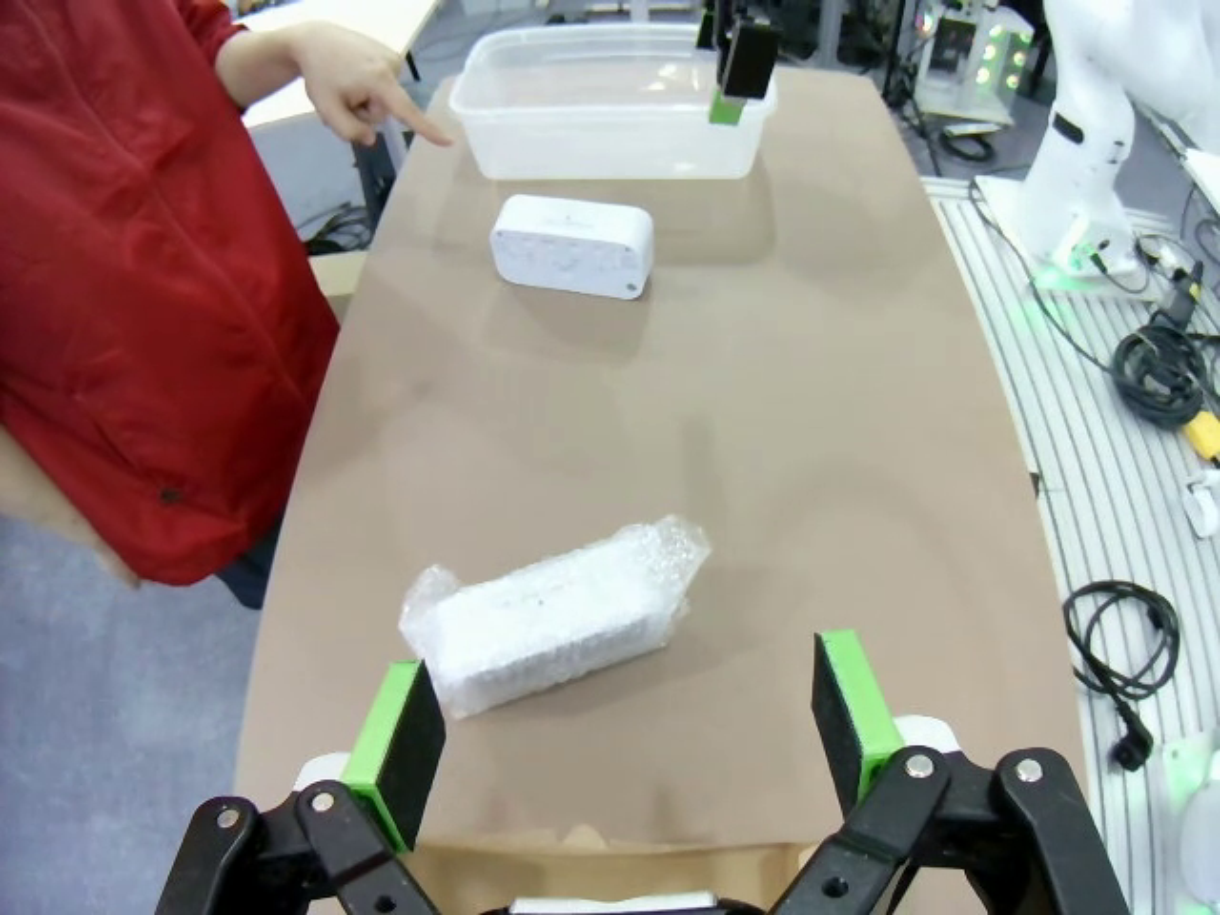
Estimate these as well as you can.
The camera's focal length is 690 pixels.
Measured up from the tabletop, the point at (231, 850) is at 352mm.
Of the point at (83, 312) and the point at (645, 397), the point at (83, 312) is higher.
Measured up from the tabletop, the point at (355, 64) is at 204mm.
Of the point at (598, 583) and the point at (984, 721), the point at (984, 721) is lower.
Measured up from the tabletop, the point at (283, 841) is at 341mm.
